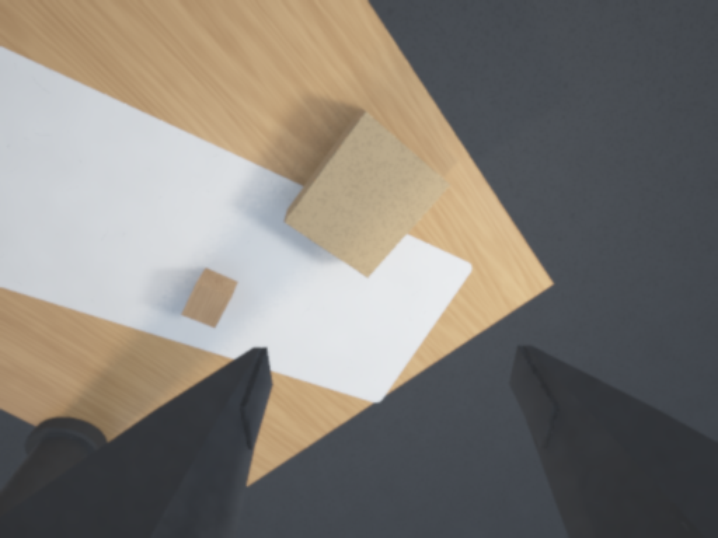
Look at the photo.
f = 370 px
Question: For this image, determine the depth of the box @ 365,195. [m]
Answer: 0.344

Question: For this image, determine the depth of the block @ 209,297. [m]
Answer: 0.385

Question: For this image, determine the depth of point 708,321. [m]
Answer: 1.540

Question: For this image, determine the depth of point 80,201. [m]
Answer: 0.363

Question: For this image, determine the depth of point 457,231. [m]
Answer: 0.413

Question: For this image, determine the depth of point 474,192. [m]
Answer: 0.395

